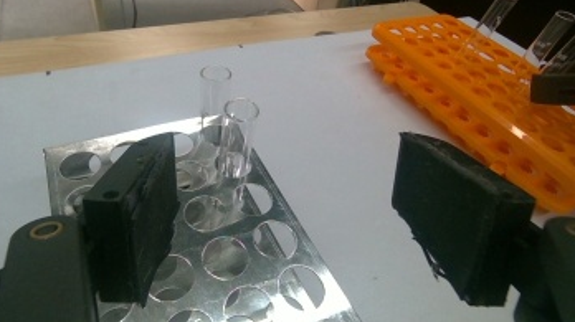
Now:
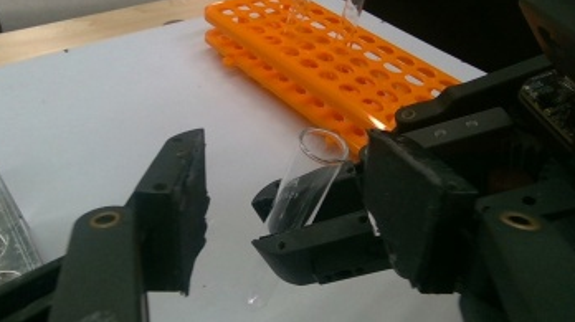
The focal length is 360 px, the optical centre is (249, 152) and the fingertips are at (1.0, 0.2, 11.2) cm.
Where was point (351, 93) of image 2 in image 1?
[525, 128]
